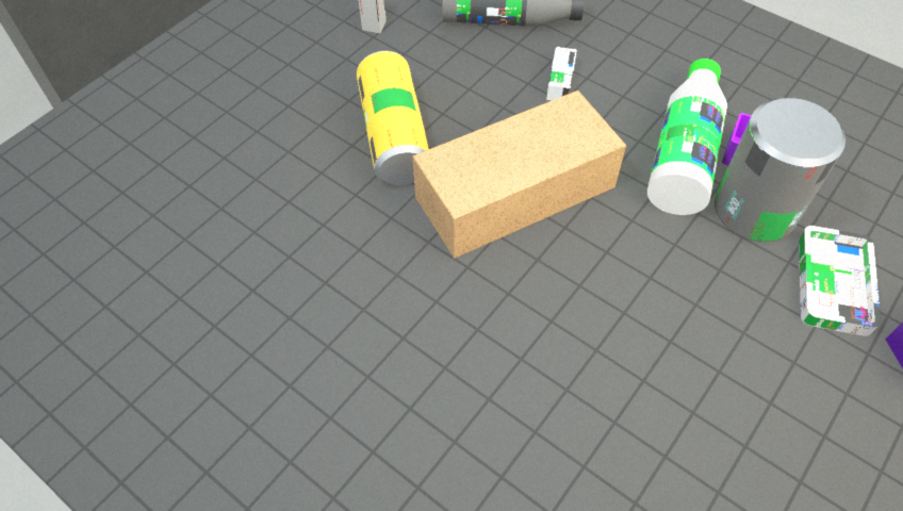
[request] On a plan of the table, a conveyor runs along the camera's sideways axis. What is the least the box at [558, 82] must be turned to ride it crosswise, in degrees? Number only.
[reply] 12
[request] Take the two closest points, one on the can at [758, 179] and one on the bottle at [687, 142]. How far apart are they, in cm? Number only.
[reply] 0.8
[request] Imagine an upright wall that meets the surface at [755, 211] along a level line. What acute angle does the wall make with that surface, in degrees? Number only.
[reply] 0
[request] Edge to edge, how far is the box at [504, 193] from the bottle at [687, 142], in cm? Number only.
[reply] 2.8
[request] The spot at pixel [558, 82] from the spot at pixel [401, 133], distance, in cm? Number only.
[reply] 18.2
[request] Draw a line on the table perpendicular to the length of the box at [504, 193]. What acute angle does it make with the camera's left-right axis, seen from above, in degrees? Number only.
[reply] 63
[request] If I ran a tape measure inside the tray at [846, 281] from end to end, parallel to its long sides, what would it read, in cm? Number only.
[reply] 8.5
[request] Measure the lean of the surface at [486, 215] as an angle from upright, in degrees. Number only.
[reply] 0
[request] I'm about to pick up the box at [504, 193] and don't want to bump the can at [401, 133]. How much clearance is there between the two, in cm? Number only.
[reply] 0.9
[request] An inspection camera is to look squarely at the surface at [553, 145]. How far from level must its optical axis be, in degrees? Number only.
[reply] 90
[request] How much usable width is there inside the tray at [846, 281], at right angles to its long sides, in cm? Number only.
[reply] 4.8
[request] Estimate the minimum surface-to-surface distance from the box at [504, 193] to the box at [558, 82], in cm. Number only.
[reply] 4.2
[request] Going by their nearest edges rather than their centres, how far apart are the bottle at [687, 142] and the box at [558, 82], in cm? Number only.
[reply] 9.6
